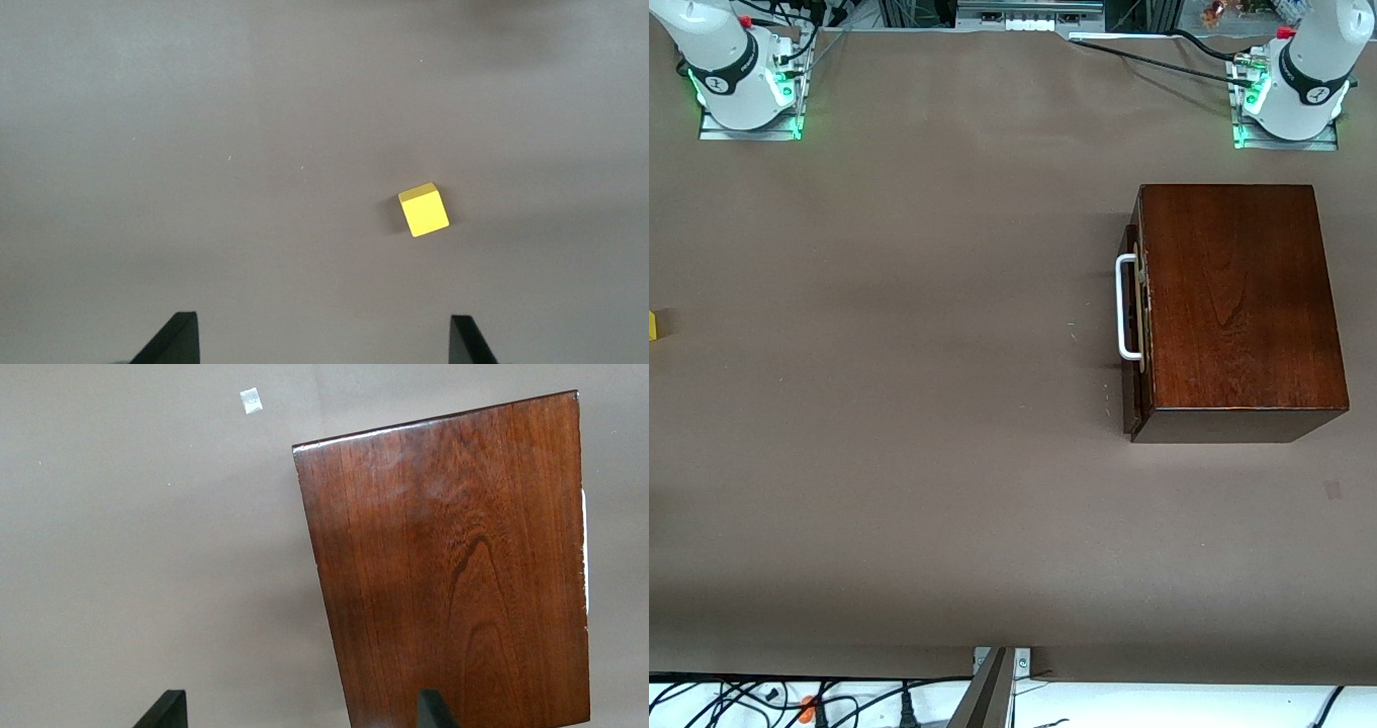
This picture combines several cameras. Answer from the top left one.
Distance, please: fingertips to the block at (422, 210). -> about 39.0 centimeters
